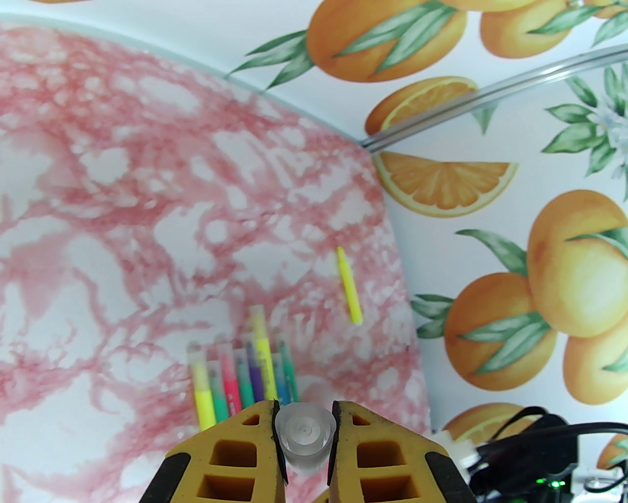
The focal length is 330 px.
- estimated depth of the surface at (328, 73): 0.499 meters.
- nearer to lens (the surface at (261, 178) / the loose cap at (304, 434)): The loose cap at (304, 434).
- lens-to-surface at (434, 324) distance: 0.697 meters.
